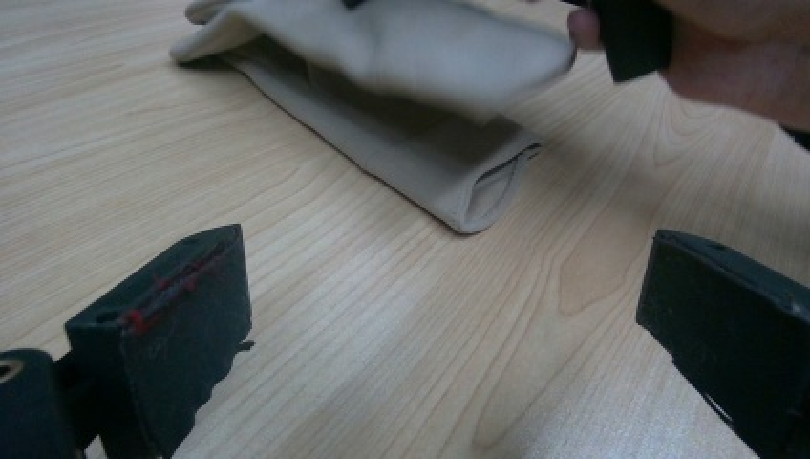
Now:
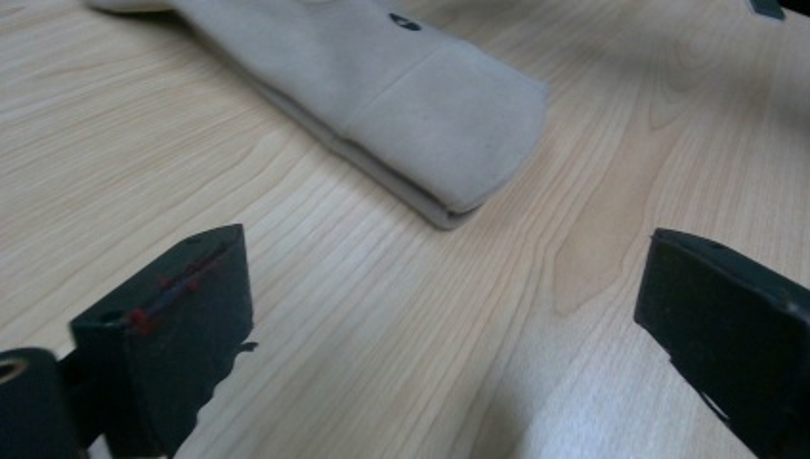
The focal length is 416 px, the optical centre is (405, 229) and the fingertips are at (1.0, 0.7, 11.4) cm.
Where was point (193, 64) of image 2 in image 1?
[253, 105]
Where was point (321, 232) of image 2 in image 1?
[352, 236]
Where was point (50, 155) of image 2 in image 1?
[133, 171]
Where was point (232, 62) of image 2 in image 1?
[282, 102]
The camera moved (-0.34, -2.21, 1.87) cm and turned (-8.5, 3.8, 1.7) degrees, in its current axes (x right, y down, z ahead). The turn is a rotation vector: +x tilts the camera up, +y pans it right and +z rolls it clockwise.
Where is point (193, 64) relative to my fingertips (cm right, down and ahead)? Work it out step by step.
In image 1: (253, 105)
Lens distortion: small
With the camera's turn undone = (253, 105) rotated by (8.5, -3.8, -1.7) degrees = (206, 35)
Shift in y = 35 - 64 = -29 px
Pixels from centre = 35 - 229 = -194 px
Depth = (focal length * move down - pixels from centre * move ahead) / shift = (416 * (-2.21) - (-194) * 1.87) / (-29) = (-919.36 - (-362.78)) / (-29) = -556.58 / (-29) = 19.2 cm
Right of the camera = (x - centre x) * depth / focal length = (193 - 405) * 19.2 / 416 = -9.8 cm
Down from the camera = (y - centre y) * depth / focal length = (64 - 229) * 19.2 / 416 = -7.6 cm
From the fingertips = (right, down, depth) - fingertips = (-9.8, -7.6, 19.2) - (1.0, 0.7, 11.4) = (-10.8, -8.3, 7.8) cm
Would closing now pinch that exact spot? no
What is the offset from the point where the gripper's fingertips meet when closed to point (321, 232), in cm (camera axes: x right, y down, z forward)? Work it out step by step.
In image 1: (352, 236)
Lens distortion: small
With the camera's turn undone = (352, 236) rotated by (8.5, -3.8, -1.7) degrees = (322, 176)
Shift in y = 176 - 232 = -56 px
Pixels from centre = 176 - 229 = -53 px
Depth = (focal length * move down - pixels from centre * move ahead) / shift = (416 * (-2.21) - (-53) * 1.87) / (-56) = (-919.36 - (-99.11)) / (-56) = -820.25 / (-56) = 14.6 cm
Right of the camera = (x - centre x) * depth / focal length = (321 - 405) * 14.6 / 416 = -2.9 cm
Down from the camera = (y - centre y) * depth / focal length = (232 - 229) * 14.6 / 416 = 0.1 cm
From the fingertips = (right, down, depth) - fingertips = (-2.9, 0.1, 14.6) - (1.0, 0.7, 11.4) = (-3.9, -0.6, 3.2) cm
Would closing now pinch that exact spot? no
